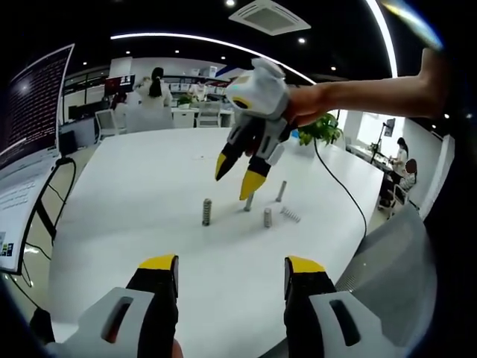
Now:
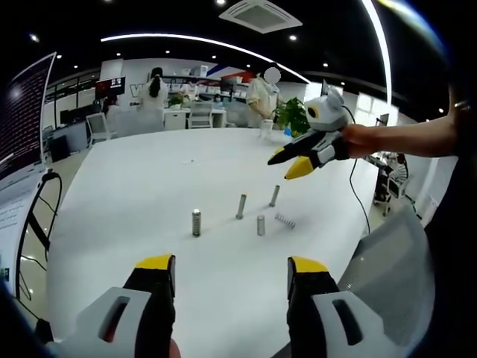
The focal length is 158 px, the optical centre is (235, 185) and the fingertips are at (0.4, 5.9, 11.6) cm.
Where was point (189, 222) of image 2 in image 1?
[199, 211]
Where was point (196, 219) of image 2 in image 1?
[206, 208]
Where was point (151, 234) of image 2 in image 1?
[160, 224]
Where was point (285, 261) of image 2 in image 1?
[283, 260]
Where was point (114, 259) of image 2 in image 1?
[122, 249]
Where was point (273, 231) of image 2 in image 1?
[279, 224]
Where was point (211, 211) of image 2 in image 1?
[220, 202]
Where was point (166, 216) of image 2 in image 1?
[175, 207]
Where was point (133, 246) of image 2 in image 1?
[142, 236]
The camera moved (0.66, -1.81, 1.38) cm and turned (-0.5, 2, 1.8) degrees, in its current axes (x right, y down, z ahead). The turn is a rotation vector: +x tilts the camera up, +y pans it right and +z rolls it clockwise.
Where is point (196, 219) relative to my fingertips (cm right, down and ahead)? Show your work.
In image 1: (206, 208)
Lens distortion: too large to triangulate
Depth by eye ≈ 26.1 cm
Right of the camera ≈ -6.7 cm
Down from the camera ≈ 5.8 cm
From the fingertips = (right, down, depth) - fingertips = (-6.7, 5.8, 26.1) - (0.4, 5.9, 11.6) = (-7.1, -0.1, 14.5) cm
Between the fingers? no
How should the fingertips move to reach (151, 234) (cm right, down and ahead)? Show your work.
In image 1: (160, 224)
Lens distortion: too large to triangulate
Depth by eye ≈ 26.5 cm
Right of the camera ≈ -16.2 cm
Down from the camera ≈ 9.4 cm
From the fingertips = (right, down, depth) - fingertips = (-16.2, 9.4, 26.5) - (0.4, 5.9, 11.6) = (-16.6, 3.5, 14.9) cm
Between the fingers? no
